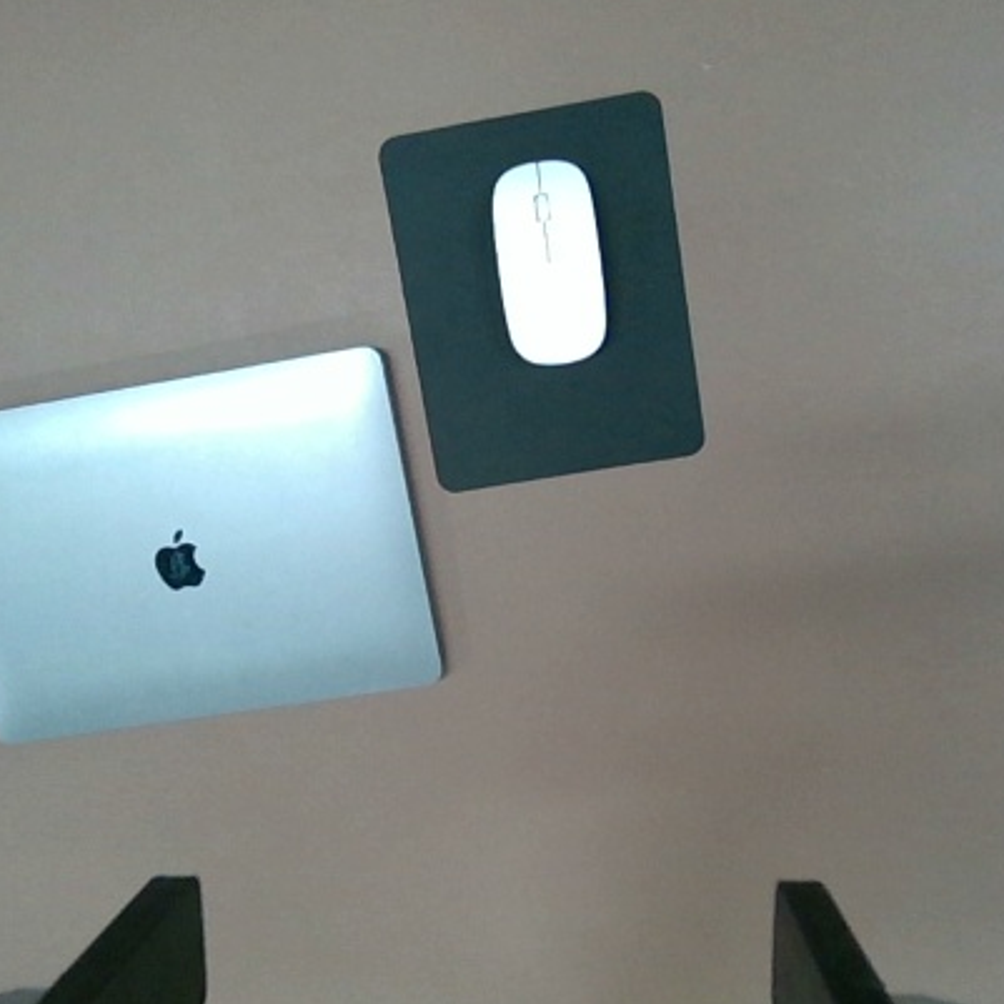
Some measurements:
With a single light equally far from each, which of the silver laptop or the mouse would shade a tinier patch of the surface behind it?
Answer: the mouse
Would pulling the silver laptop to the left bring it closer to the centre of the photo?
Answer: no
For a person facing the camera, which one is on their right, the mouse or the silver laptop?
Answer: the silver laptop
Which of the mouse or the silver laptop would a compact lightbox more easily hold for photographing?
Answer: the mouse
